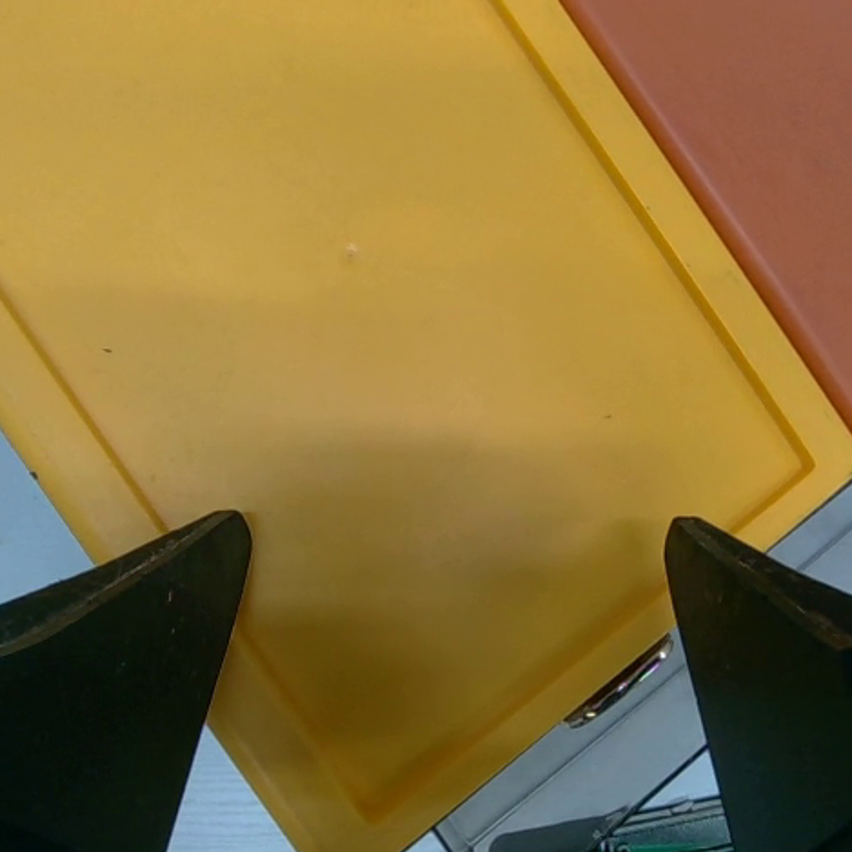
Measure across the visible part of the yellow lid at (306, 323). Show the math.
True span ~ 16.1 cm
Edge pixels: (55, 499), (623, 102)
Apparent span = sqrt((623 - 55)**2 + (499 - 102)**2) = 693 px
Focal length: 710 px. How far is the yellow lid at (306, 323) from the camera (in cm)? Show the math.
Depth = focal length * true span / apparent span = 710 * 16.1 / 693 = 16.5 cm
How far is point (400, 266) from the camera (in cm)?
16.5
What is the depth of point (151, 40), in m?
0.162
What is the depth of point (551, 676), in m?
0.158
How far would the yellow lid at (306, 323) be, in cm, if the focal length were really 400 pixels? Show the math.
Depth = focal length * true span / apparent span = 400 * 16.1 / 693 = 9.3 cm
